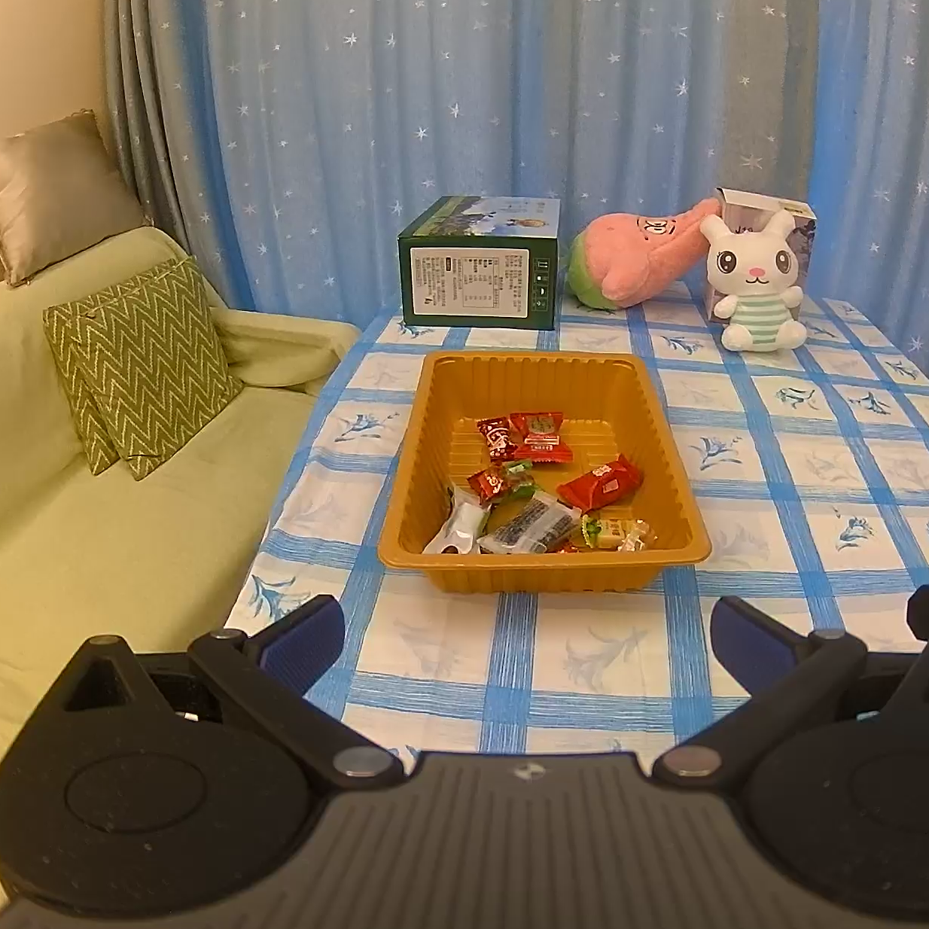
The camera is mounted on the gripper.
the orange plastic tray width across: 216 millimetres.
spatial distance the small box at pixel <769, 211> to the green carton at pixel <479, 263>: 399 millimetres.
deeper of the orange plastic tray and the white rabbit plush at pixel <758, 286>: The white rabbit plush.
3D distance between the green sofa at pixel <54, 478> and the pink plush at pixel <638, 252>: 1261 millimetres.
